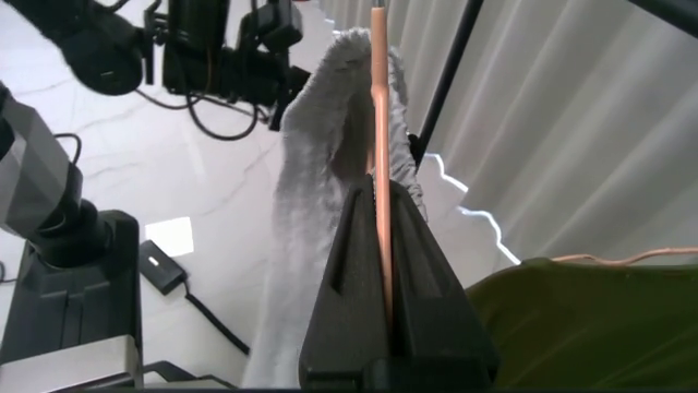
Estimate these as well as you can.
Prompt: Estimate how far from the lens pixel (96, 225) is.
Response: 48.6cm

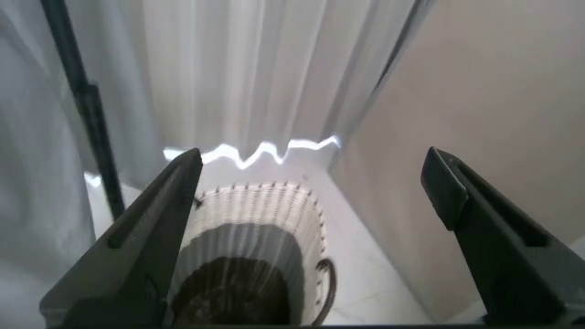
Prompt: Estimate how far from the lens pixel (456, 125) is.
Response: 91.2cm

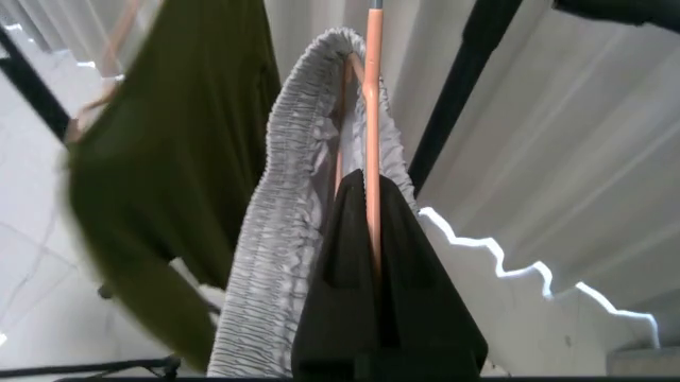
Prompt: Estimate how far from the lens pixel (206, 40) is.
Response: 38.1cm

